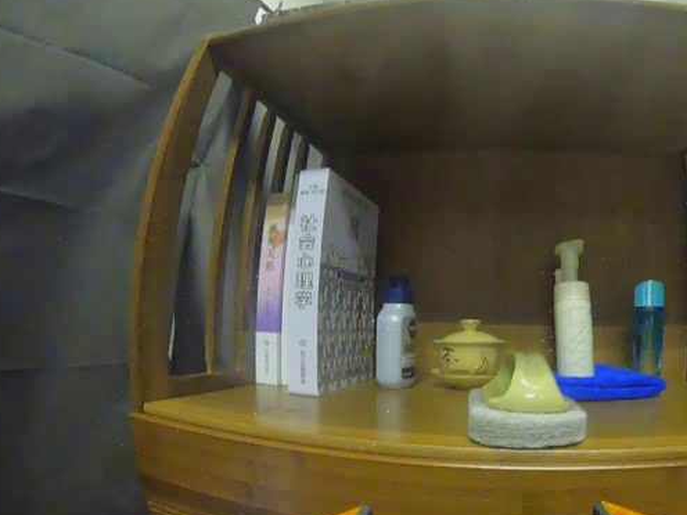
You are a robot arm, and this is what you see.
Between the surface at [222, 350] and the surface at [527, 223], the distance is 41.8 cm.
Between the surface at [244, 46] and the surface at [442, 147], the distance is 32.9 cm.
Between the surface at [475, 492] and the surface at [684, 204], the distance is 53.8 cm.
The surface at [244, 46] is more remote from the camera than the surface at [475, 492] by 18.7 cm.
The camera depth at the surface at [222, 350] is 43.9 cm.
Seen from the camera, of the surface at [684, 8] and the surface at [527, 223] the further one is the surface at [527, 223].
